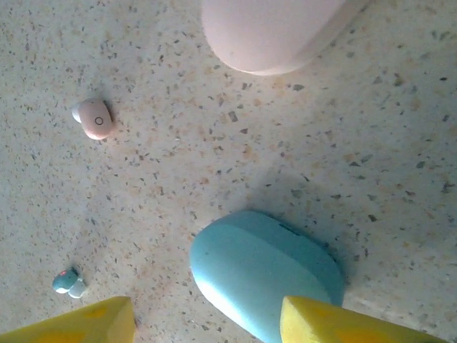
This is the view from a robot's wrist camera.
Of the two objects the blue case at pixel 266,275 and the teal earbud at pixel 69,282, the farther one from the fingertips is the teal earbud.
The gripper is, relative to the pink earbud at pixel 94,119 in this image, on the right.
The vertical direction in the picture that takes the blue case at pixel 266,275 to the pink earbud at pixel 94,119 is up.
